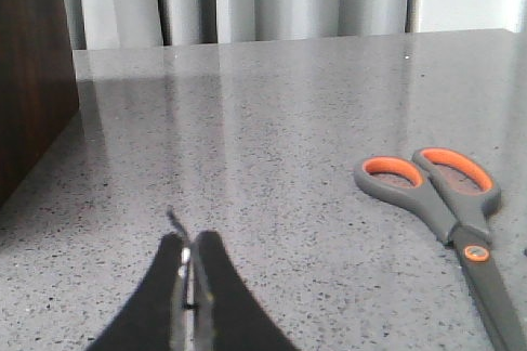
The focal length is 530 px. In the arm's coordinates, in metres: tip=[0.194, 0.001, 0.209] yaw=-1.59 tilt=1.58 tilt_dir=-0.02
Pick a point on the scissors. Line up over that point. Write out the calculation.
Scissors: at (450, 202)
Going straight down, the gripper lands: below the image
Gap right in the image ≈ 0.134 m
Gap up in the image ≈ 0.165 m
Image right, in the arm's axes = (cos(yaw), sin(yaw)) = (cos(-1.59), sin(-1.59)) = (-0.019, -1.000)
Image up, in the arm's axes = (-sin(yaw), cos(yaw)) = (1.000, -0.019)
Move = gap right × image right + gap up × image up = 0.134 × (-0.019, -1.000) + 0.165 × (1.000, -0.019) = (0.162, -0.137) m
New position = tip + move = (0.194, 0.001) + (0.162, -0.137) = (0.356, -0.136) m
Length of the move = √(0.162² + (-0.137)²) = 0.212 m
Lined up already (within 0.02 m)? 0.212 ≥ 0.02, so no
